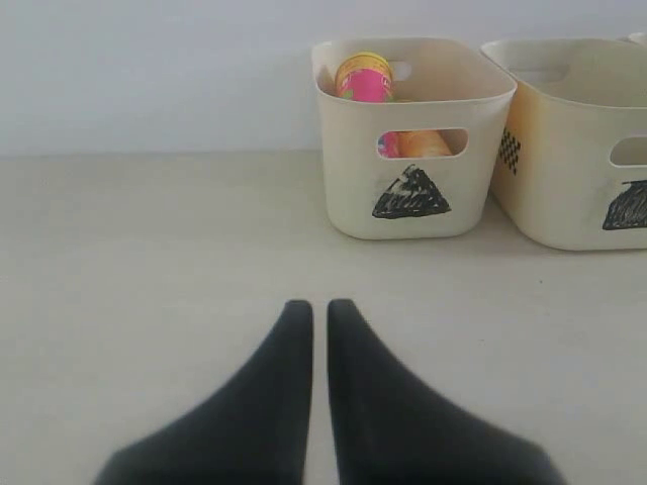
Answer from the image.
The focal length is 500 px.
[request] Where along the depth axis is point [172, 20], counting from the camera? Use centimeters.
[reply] 59.1 centimeters
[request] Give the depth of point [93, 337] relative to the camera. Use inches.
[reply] 14.9 inches
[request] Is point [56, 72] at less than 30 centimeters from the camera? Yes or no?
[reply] no
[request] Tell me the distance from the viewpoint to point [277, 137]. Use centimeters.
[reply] 67.9 centimeters
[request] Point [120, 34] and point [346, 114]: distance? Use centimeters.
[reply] 34.7 centimeters
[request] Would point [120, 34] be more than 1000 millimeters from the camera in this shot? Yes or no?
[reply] no
